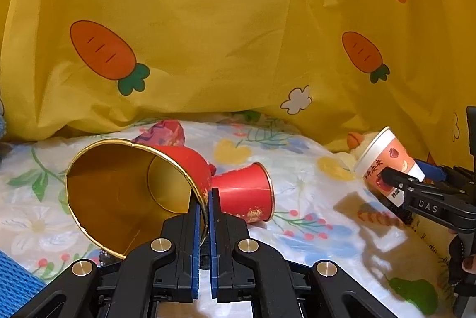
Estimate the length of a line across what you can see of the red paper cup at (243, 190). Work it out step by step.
Actual size ~ 6.2 cm
Opposite edges: (237, 169), (254, 222)
Apparent size = sqrt((254 - 237)**2 + (222 - 169)**2) = 56 px
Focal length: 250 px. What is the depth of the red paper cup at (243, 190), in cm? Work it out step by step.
Distance from the camera = focal length * actual size / apparent size = 250 * 6.2 / 56 = 27.7 cm
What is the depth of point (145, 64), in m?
0.414
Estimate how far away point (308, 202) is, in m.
0.320
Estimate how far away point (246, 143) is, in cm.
43.2
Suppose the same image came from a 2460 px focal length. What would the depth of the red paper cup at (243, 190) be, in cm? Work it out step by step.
Distance from the camera = focal length * actual size / apparent size = 2460 * 6.2 / 56 = 272.4 cm
